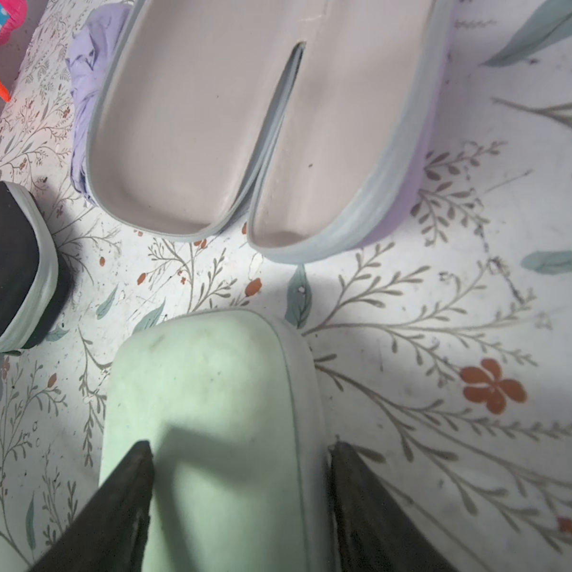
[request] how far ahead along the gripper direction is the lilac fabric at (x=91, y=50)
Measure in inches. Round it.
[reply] 8 in.
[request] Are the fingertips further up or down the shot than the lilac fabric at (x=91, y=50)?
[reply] Down.
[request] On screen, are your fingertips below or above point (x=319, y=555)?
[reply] Above.
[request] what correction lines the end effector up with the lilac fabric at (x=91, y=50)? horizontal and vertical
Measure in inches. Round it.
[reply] Left by 4 in and up by 5 in.
